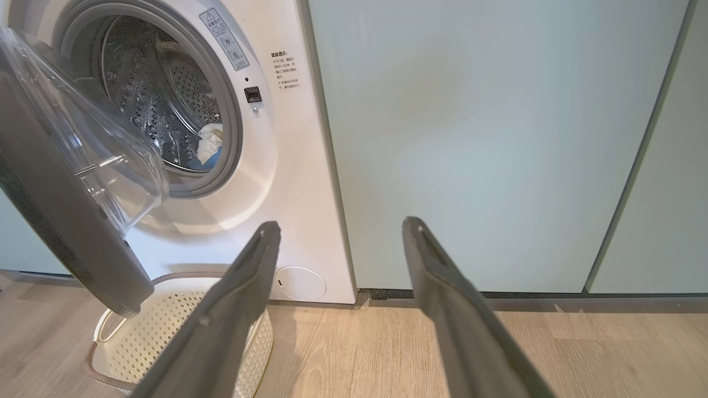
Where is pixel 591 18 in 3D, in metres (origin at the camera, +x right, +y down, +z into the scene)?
(0.255, -0.195, 0.313)

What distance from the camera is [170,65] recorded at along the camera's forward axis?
0.713 m

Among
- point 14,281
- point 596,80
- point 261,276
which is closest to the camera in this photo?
point 261,276

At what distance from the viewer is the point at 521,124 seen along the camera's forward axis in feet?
1.267

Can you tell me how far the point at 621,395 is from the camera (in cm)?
46.7

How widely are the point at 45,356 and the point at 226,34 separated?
860 mm

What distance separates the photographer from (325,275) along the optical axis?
59.8cm

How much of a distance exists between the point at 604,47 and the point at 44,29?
0.750m

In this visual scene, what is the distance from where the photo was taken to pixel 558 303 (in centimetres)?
61.9

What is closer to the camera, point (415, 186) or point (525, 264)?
point (415, 186)

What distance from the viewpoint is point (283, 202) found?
505 mm

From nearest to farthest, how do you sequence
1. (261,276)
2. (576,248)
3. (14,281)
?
1. (261,276)
2. (576,248)
3. (14,281)

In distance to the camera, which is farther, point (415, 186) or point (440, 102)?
point (415, 186)

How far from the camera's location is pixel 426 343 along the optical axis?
584 mm

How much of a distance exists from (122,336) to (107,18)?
1.825ft

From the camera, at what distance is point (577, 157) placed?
1.318ft

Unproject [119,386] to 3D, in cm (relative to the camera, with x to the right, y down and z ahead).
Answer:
(-35.4, 28.5, 42.7)

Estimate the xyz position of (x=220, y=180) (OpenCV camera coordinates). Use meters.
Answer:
(-0.239, -0.032, 0.521)

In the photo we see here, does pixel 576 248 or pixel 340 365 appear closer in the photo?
pixel 576 248

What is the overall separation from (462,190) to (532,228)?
0.133 metres

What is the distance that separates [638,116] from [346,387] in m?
0.591

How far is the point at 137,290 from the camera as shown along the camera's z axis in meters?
0.303

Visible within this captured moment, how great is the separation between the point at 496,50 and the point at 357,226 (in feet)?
1.057
